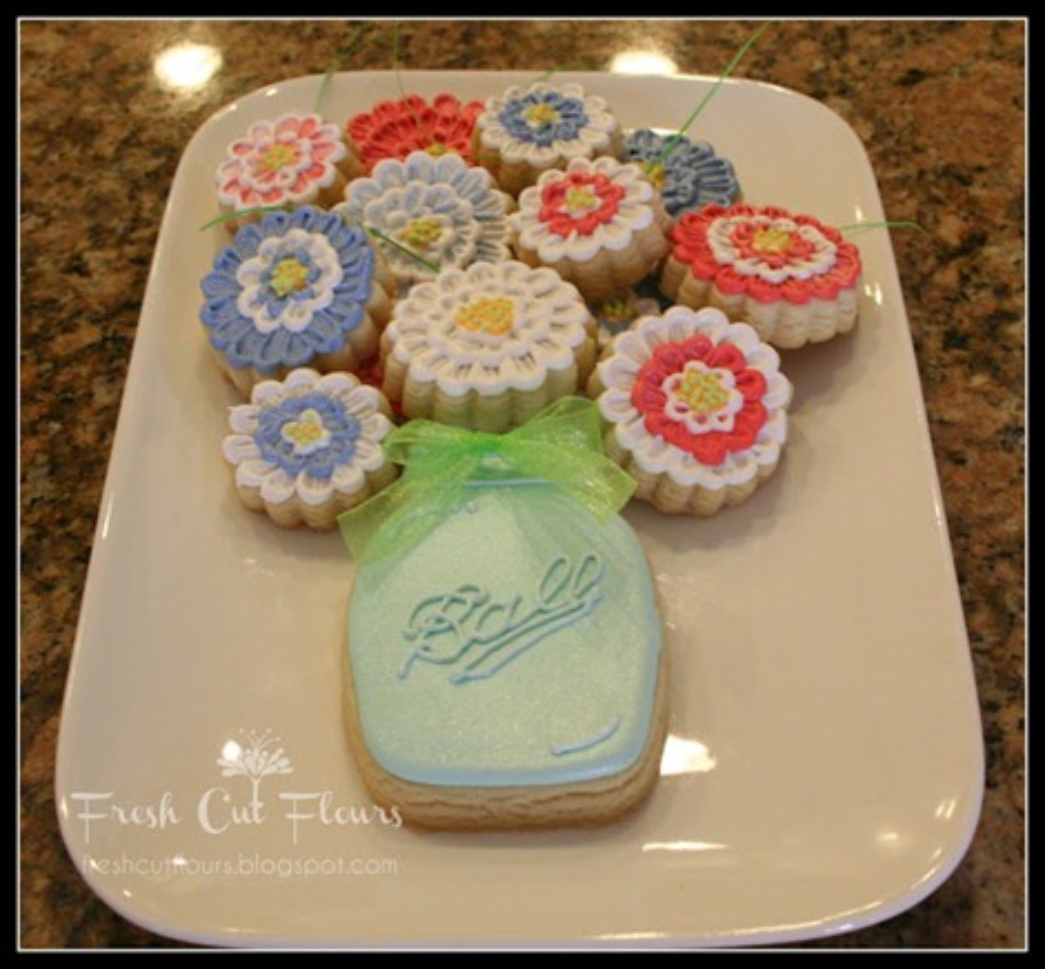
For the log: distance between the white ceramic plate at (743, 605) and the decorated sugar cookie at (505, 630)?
7.0 cm
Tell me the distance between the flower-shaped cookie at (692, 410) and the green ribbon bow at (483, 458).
6.1 cm
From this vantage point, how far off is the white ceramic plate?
47.8 cm
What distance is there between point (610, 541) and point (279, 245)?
14.1 cm
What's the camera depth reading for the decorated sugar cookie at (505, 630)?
45.4 cm
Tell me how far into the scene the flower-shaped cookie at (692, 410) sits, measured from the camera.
48.6 cm
